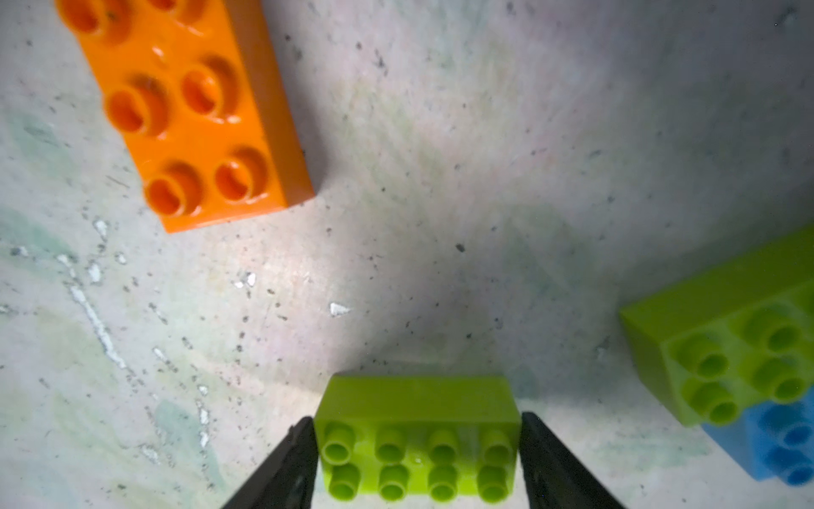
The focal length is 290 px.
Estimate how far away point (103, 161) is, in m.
0.083
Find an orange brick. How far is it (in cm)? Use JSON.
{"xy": [182, 60], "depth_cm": 5.8}
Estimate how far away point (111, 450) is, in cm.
12.1
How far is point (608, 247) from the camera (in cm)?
8.6
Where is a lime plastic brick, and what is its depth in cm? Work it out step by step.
Location: (411, 435)
Edge pixels: (317, 438), (518, 440)
Size in the image = sqrt((518 - 317)^2 + (440 - 438)^2) = 201 px
Physical size ≈ 6.0 cm
Distance from the camera = focal length * physical size / size in the image = 290 * 6.0 / 201 = 8.7 cm
